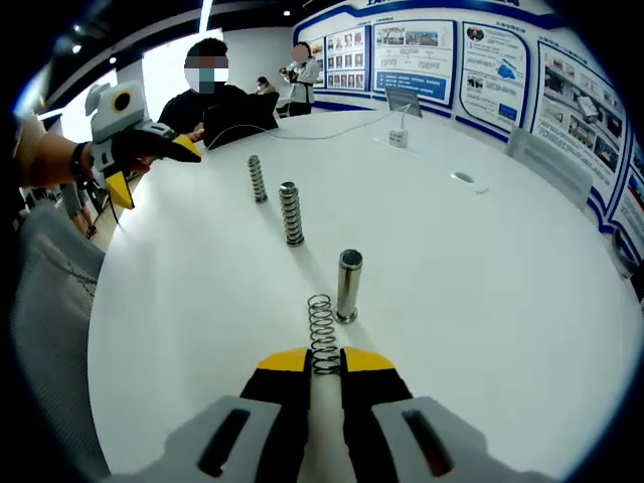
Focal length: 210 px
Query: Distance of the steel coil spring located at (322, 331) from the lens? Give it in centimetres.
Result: 13.1 cm
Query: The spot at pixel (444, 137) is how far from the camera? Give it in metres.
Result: 0.554 m
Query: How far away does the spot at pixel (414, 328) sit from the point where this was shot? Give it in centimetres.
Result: 12.9 cm
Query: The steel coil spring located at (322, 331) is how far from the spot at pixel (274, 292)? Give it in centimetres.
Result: 4.8 cm
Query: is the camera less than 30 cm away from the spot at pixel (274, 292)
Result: Yes
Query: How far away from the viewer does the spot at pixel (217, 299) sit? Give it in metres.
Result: 0.147 m
